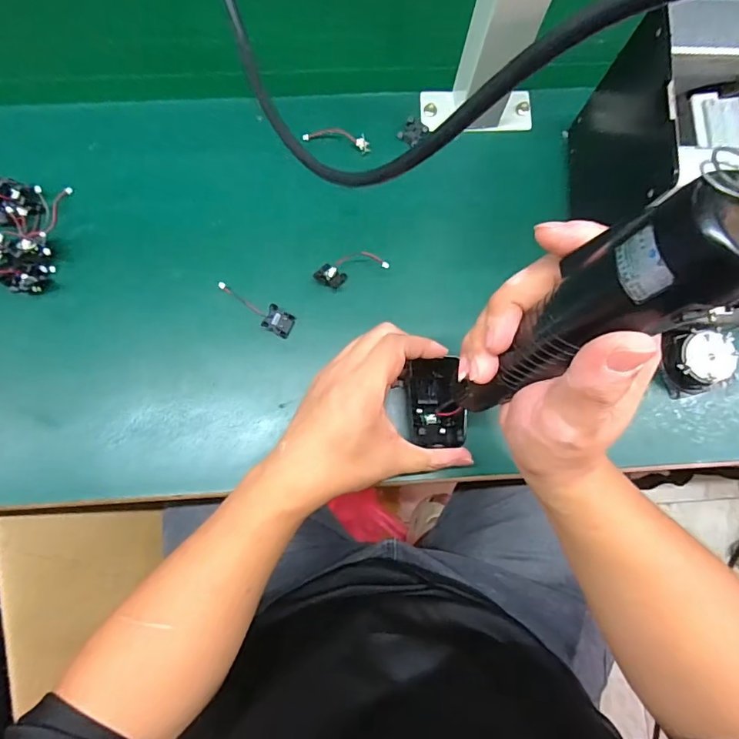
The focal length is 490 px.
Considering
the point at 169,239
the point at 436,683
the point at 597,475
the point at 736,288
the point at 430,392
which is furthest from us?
the point at 169,239

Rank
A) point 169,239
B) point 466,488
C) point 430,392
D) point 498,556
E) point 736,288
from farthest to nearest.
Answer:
point 466,488 → point 498,556 → point 169,239 → point 430,392 → point 736,288

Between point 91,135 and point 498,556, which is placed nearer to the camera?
point 91,135

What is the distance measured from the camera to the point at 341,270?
1.382ft

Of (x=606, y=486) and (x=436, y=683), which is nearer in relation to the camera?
(x=606, y=486)

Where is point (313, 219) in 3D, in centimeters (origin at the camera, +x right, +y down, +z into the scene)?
(-4.9, -13.1, 43.0)

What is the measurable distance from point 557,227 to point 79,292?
385 mm

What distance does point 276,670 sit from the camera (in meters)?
0.344

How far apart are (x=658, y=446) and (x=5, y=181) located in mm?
588

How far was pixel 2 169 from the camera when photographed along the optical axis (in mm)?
427

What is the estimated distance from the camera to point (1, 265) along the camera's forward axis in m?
0.399

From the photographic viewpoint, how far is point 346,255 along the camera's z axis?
421 mm

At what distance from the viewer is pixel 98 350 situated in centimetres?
41.2

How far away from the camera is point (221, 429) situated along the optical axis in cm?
40.4

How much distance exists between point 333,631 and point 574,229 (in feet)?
1.103

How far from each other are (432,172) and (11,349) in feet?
1.259

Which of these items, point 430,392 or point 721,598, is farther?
point 430,392

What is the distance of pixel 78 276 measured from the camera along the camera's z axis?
1.372 feet

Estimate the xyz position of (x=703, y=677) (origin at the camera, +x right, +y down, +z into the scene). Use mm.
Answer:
(181, 167, 267)

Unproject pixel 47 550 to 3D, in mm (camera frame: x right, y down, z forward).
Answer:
(-332, 187, 508)

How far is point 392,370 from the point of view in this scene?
33.9 cm

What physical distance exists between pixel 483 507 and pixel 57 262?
0.486 meters

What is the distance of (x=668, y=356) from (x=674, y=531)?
179mm
